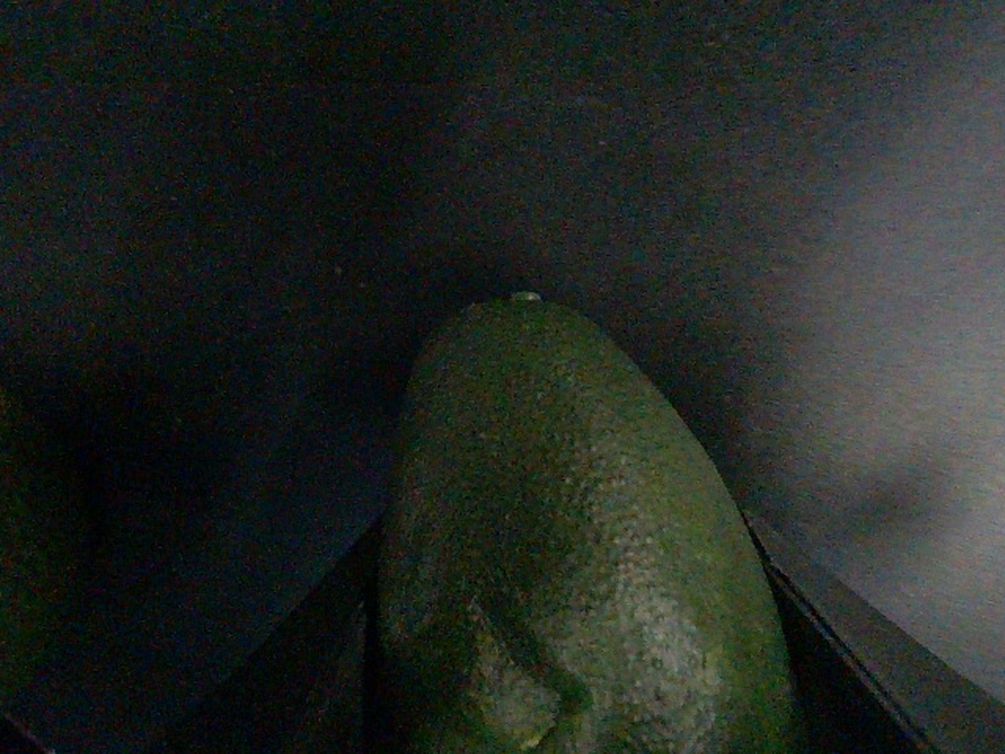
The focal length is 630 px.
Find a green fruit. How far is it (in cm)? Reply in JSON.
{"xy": [573, 596], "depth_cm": 6.2}
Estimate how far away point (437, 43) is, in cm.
11.3
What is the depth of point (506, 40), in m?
0.110
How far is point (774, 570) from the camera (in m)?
0.078
